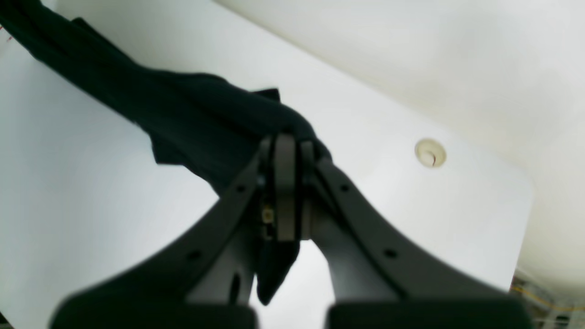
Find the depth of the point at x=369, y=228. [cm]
7

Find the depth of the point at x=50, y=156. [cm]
42

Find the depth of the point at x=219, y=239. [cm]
6

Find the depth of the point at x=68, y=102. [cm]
45

